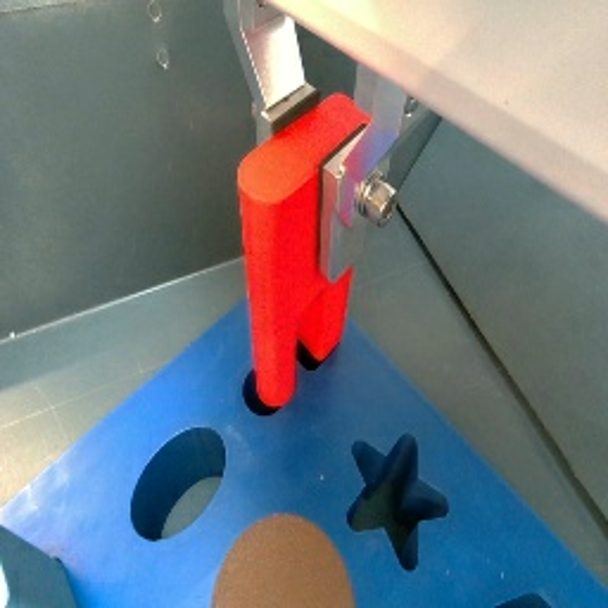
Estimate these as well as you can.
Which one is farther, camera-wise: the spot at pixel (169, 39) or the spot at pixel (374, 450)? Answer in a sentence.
The spot at pixel (169, 39) is the farther one.

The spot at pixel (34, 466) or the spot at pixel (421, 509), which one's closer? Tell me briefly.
Looks like the spot at pixel (421, 509).

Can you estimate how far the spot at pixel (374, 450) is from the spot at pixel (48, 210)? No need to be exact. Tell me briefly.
0.23m

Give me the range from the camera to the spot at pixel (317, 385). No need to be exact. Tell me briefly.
Around 0.19m.

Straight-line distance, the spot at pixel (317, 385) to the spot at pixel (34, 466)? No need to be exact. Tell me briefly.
Around 0.17m.

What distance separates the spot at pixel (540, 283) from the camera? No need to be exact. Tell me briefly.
Roughly 0.25m from the viewpoint.

